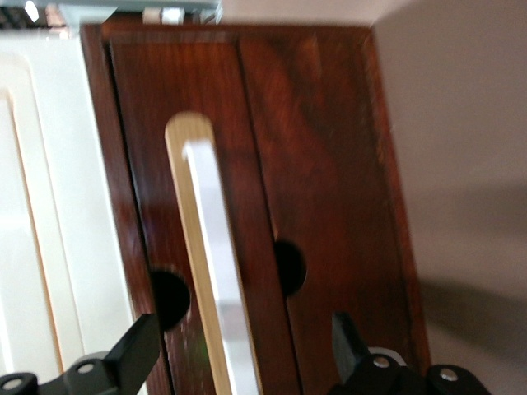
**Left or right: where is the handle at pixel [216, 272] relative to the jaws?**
Left

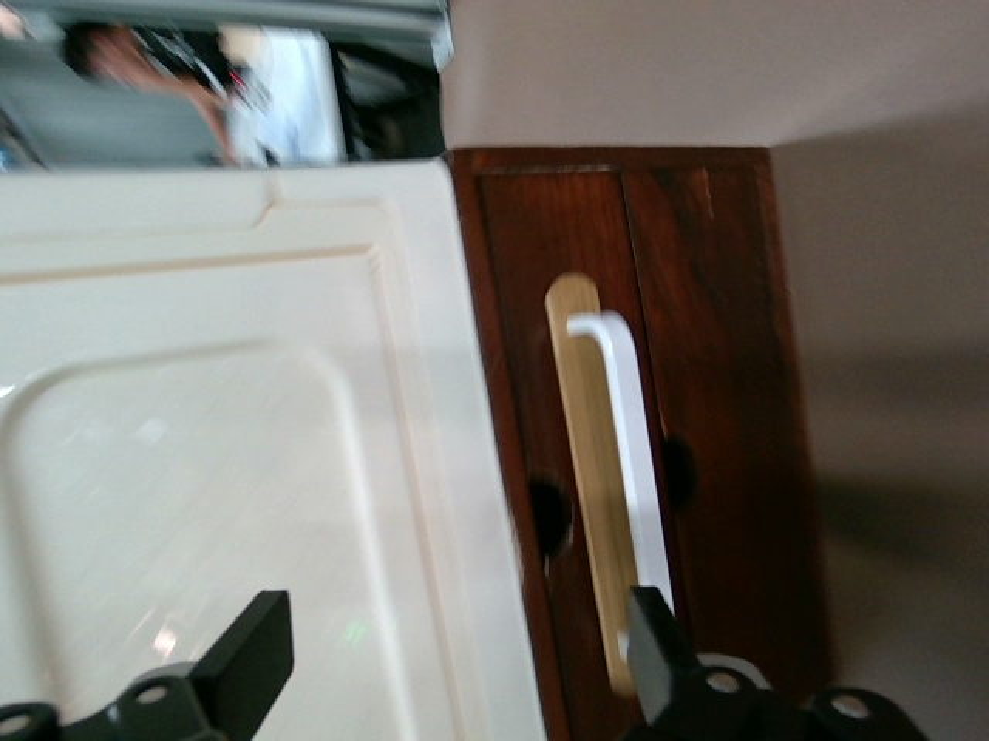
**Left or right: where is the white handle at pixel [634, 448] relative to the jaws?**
Right

